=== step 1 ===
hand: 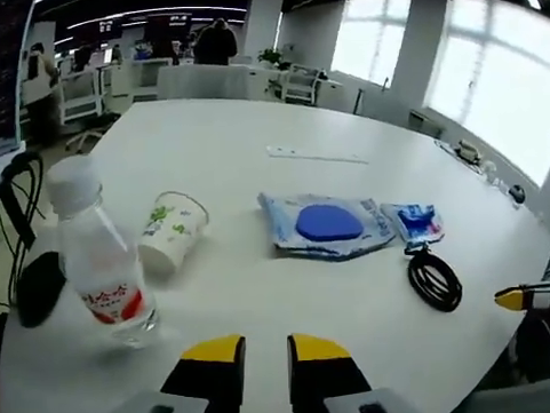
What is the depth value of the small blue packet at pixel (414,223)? 1.3 feet
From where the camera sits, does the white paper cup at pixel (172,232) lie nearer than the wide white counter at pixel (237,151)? yes
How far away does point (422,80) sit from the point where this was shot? 7.4 feet
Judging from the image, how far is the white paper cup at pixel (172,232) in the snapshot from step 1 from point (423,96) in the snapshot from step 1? 10.3 feet
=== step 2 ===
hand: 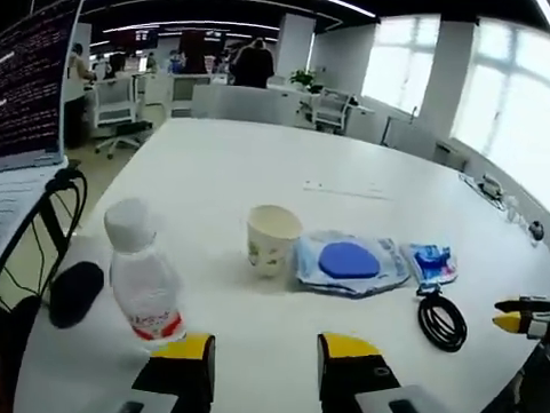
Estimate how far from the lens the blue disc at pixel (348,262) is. 1.2 feet
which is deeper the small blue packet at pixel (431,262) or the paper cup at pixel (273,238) the small blue packet
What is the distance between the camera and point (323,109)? 10.6 feet
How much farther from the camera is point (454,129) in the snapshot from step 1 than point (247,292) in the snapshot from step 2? 5.6 feet
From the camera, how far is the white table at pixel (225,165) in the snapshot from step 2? 2.0 feet
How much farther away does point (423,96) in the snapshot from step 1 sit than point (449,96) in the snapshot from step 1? 1.0 feet
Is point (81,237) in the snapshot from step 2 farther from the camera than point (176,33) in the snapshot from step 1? no
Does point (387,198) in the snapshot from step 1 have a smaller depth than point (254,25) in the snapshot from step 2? yes
